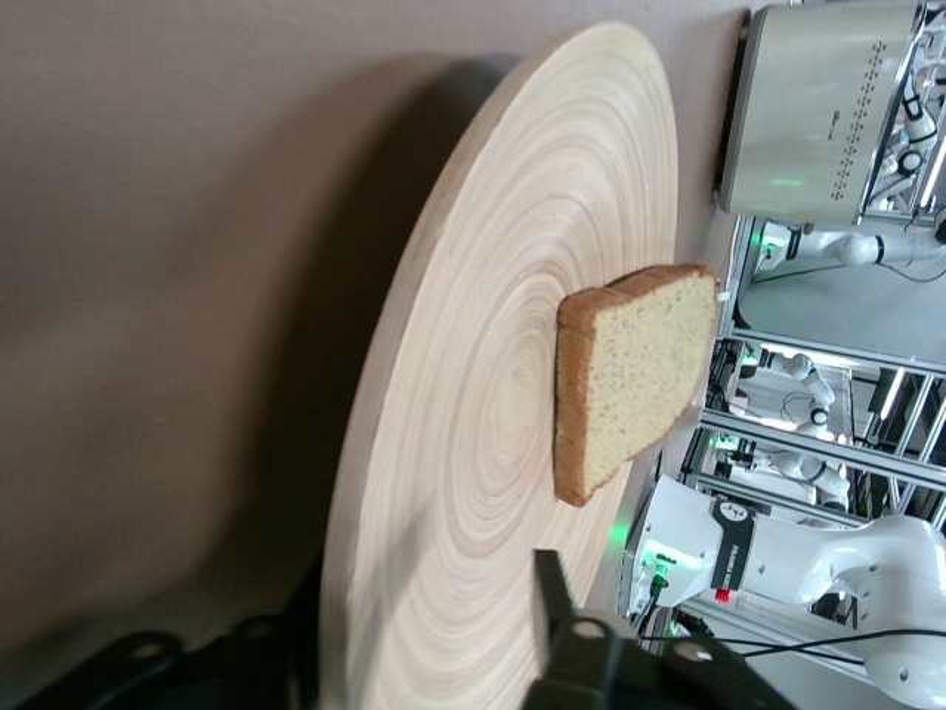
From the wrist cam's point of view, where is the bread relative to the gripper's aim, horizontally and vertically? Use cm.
9.1 to the right; 6.4 up
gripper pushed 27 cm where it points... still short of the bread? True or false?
false
